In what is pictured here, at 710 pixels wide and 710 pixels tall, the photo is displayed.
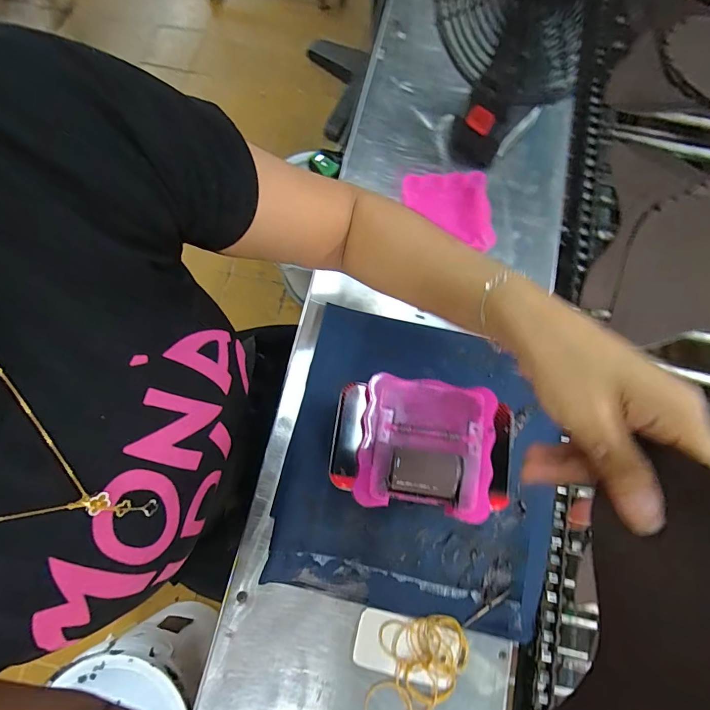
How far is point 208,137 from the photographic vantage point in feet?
0.776

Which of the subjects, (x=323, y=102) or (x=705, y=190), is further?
(x=323, y=102)

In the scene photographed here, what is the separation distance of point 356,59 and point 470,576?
167.5 cm

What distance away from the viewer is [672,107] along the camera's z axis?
59.3 cm

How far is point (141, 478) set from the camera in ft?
0.768

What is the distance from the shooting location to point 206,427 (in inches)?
10.74

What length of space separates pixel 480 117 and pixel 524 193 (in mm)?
110

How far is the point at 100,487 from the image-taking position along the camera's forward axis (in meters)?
0.212

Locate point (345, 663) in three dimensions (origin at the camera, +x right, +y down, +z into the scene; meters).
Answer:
(-0.009, 0.310, 0.380)

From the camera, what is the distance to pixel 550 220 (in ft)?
1.726

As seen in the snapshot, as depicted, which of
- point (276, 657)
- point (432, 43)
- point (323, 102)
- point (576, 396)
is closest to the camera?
point (576, 396)

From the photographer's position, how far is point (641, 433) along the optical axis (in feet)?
0.608

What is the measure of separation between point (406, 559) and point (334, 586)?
8.0 cm

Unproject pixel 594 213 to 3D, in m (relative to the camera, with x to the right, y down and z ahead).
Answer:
(0.327, -0.190, 0.537)

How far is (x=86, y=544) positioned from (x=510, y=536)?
37.9 cm

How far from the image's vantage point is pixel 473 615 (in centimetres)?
38.6

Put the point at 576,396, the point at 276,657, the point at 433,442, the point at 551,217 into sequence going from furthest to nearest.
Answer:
the point at 551,217, the point at 276,657, the point at 433,442, the point at 576,396

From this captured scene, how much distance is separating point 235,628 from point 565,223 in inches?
25.35

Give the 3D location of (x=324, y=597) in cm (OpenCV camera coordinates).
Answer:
(-3.1, 25.2, 39.7)

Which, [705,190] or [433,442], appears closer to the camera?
[433,442]

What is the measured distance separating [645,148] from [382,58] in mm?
401

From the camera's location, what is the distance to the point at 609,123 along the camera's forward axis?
0.581 meters
